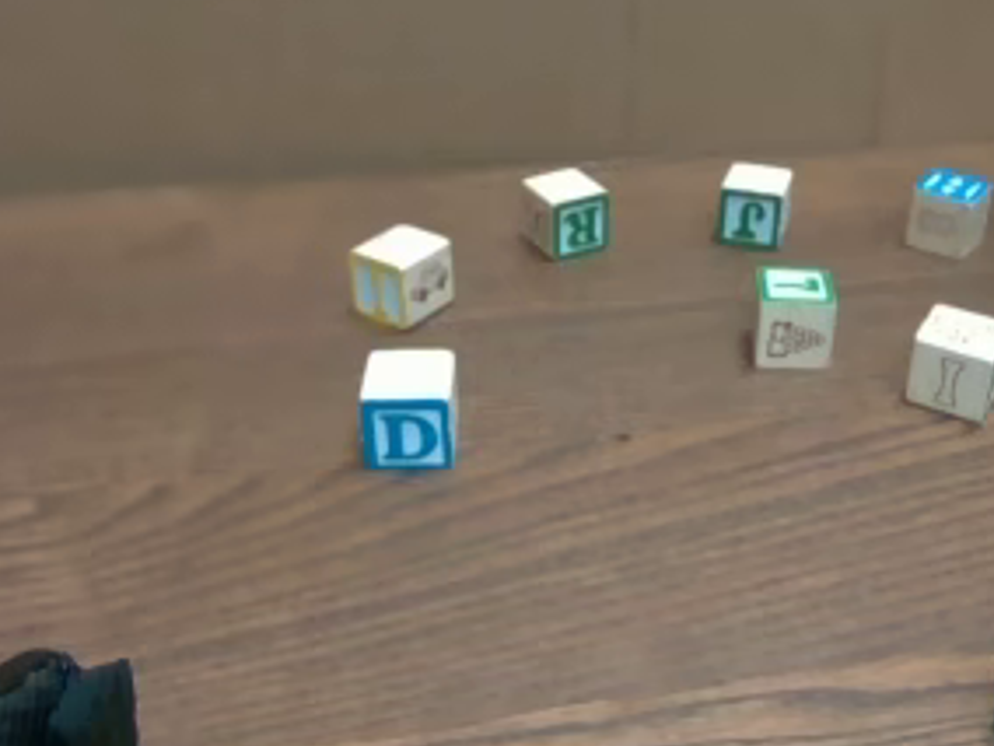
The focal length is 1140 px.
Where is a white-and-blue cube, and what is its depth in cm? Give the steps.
Pixel: (407, 397)
Edges: (409, 351), (409, 467)
Size in the image = 467 - 351 = 116 px
Physical size ≈ 3.9 cm
Distance from the camera = focal length × physical size / size in the image = 1140 × 3.9 / 116 = 38.3 cm
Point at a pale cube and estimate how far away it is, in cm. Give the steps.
Pixel: (957, 365)
Edges: (947, 411), (971, 312)
Size in the image = √((971 - 947)² + (411 - 312)²) = 102 px
Physical size ≈ 3.8 cm
Distance from the camera = focal length × physical size / size in the image = 1140 × 3.8 / 102 = 42.5 cm
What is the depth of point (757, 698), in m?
0.31
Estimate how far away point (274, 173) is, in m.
0.60
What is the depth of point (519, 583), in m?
0.35
